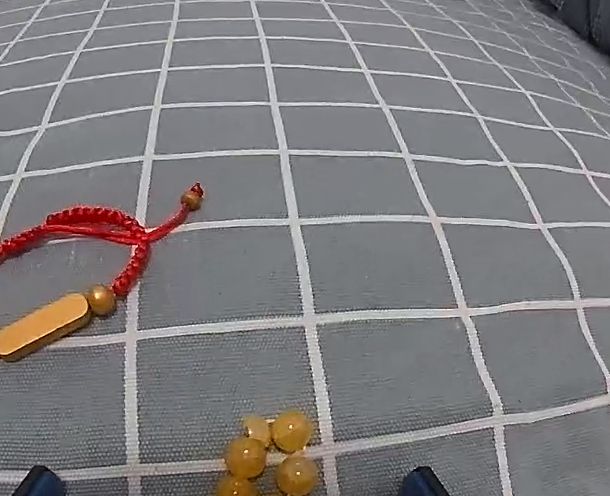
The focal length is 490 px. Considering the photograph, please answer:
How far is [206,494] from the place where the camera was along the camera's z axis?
3.92 inches

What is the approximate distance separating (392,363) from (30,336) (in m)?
0.098

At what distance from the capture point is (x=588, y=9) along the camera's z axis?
392 millimetres

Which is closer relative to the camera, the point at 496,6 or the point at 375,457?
the point at 375,457

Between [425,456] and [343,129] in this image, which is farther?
[343,129]

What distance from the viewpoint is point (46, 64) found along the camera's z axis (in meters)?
0.217

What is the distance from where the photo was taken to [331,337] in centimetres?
13.1

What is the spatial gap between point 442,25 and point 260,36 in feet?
0.469

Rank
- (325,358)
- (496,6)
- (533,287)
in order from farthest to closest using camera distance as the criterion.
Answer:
(496,6) > (533,287) > (325,358)

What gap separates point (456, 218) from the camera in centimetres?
17.0

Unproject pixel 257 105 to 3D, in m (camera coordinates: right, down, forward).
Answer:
(-0.019, -0.061, 0.200)

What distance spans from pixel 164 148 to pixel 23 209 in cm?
5.6

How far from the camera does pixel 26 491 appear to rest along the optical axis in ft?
0.255

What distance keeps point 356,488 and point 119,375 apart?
66 millimetres

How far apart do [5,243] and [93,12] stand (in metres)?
0.215

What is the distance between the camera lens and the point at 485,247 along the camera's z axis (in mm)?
163

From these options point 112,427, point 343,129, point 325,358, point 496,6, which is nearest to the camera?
point 112,427

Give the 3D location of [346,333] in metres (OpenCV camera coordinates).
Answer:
(0.012, 0.023, 0.133)

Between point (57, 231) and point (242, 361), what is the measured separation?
7.0 cm

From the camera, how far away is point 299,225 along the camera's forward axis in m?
0.156

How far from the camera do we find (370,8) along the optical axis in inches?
12.28

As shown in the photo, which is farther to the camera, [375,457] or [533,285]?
[533,285]

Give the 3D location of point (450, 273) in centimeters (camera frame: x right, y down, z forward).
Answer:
(4.7, 0.7, 15.3)
